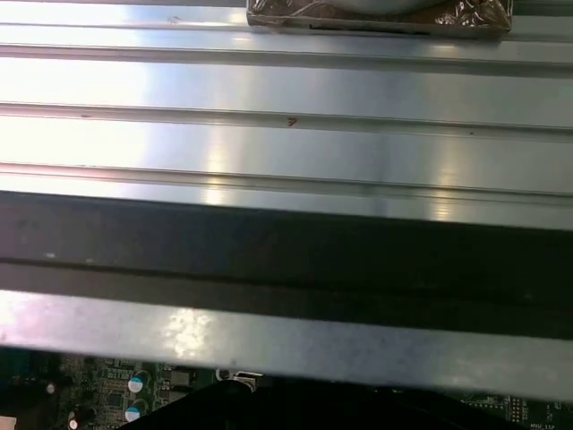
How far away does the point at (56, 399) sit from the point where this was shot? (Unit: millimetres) ~191 mm
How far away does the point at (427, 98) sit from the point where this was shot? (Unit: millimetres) ~212 mm
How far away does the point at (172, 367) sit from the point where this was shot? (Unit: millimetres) ~190 mm
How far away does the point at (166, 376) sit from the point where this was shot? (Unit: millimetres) ~190 mm
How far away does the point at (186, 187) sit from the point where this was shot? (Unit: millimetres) ~221 mm
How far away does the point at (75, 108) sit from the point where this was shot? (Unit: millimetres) ~217 mm
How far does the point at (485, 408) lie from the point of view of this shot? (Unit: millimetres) ~181 mm
